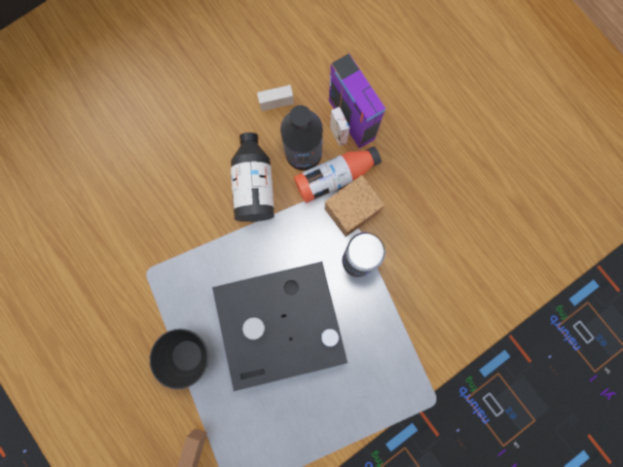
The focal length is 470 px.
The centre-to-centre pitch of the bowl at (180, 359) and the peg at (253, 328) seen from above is 12.1 cm.
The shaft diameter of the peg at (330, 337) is 2.3 cm.
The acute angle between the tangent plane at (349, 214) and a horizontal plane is 0°.
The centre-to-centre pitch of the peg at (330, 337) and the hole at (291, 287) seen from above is 9.1 cm.
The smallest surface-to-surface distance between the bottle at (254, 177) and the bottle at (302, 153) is 2.6 cm.
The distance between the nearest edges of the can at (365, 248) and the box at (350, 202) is 1.6 cm.
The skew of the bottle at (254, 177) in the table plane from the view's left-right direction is 85°.
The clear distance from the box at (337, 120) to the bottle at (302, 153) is 2.8 cm.
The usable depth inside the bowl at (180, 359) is 4.4 cm.
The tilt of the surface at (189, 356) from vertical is 90°.
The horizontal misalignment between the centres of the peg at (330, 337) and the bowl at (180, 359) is 22.5 cm.
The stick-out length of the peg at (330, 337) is 1.5 cm.
